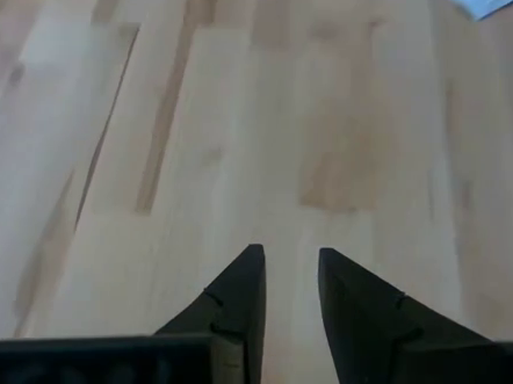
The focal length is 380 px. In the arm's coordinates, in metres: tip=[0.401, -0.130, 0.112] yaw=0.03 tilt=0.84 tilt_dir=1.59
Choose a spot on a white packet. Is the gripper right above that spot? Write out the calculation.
White packet: pixel (481, 6)
Going straight down, the gripper lands at: (279, 323)
Error right in the picture ≈ 0.155 m
Error up in the picture ≈ 0.222 m
Picture right, in the arm's axes = (cos(yaw), sin(yaw)) = (cos(0.03), sin(0.03)) = (1.000, 0.030)
Picture up, in the arm's axes = (-sin(yaw), cos(yaw)) = (-0.030, 1.000)
Move = error right * picture right + error up * picture up = 0.155 * (1.000, 0.030) + 0.222 * (-0.030, 1.000) = (0.148, 0.227) m
Target = tip + move = (0.401, -0.130) + (0.148, 0.227) = (0.549, 0.097) m
Distance to move = sqrt(0.148^2 + 0.227^2) = 0.271 m
Lined up (within 0.02 m)? 0.271 >= 0.02, so no
